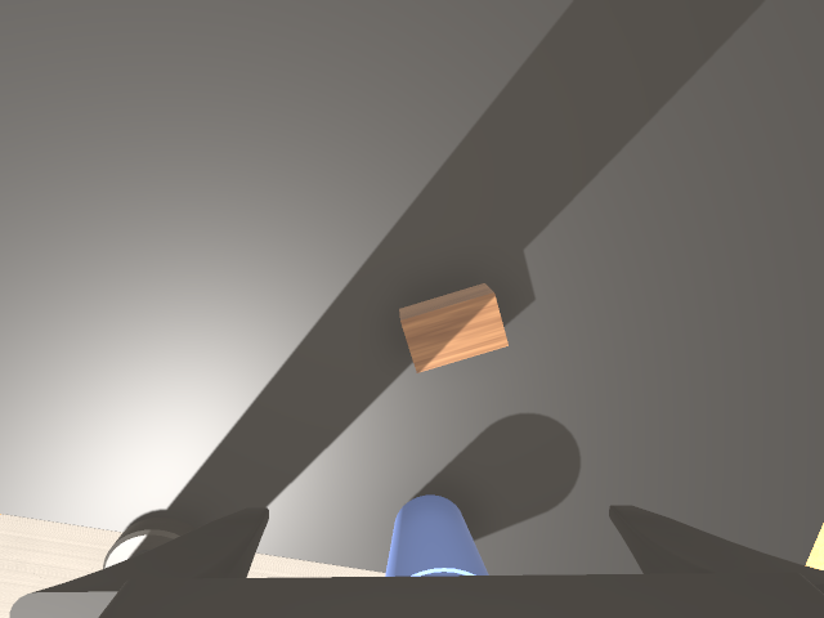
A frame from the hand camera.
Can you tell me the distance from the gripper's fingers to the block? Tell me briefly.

I'd put it at 265 mm.

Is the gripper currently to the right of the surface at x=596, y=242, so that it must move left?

no

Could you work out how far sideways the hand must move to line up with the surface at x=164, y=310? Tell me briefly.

199 mm to the left, approximately.

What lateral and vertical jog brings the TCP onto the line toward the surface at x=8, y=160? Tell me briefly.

Slide 301 mm to the left and 119 mm up.

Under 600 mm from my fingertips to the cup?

yes

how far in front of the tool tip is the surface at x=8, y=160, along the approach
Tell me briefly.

The surface at x=8, y=160: 287 mm.

